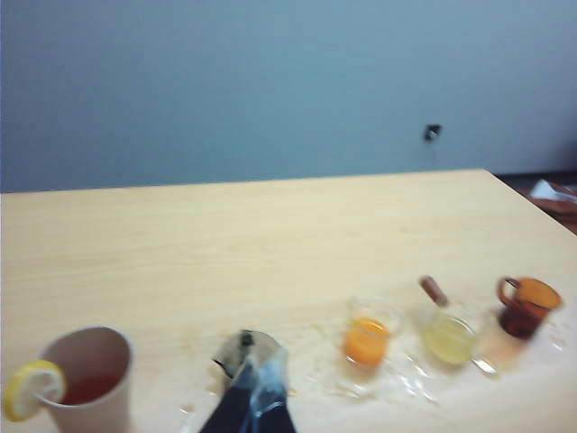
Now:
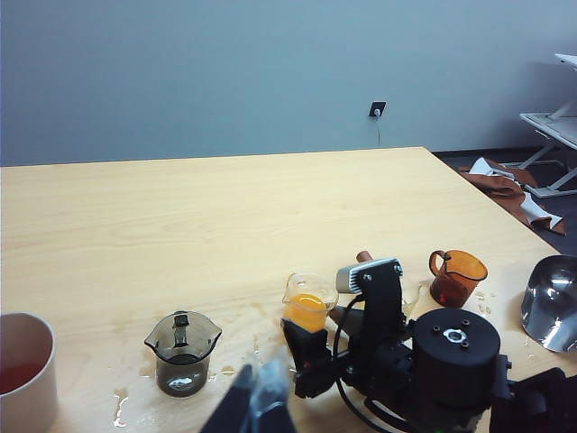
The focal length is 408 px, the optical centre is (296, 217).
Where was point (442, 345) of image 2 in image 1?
moved
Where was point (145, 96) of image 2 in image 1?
[205, 123]
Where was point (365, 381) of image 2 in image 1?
moved
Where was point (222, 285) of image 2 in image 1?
[283, 306]
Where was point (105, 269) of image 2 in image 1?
[173, 286]
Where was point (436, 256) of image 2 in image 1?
[505, 283]
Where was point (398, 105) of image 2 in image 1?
[454, 127]
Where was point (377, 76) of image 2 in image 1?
[431, 98]
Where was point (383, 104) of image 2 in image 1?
[438, 127]
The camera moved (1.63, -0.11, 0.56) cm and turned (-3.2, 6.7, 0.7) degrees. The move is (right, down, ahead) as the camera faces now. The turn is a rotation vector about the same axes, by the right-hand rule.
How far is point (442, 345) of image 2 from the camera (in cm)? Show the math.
In image 1: it moved, so can't triangulate
Estimated depth ≈ 29.6 cm
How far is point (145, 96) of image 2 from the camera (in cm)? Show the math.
In image 1: (205, 123)
Lens distortion: small
Corrected for the turn = (205, 123) rotated by (3.2, -6.7, -0.7) degrees = (150, 96)
Parallax in x = 150 - 145 = 5 px, too small to triangulate
Estimated depth ≈ 170.7 cm
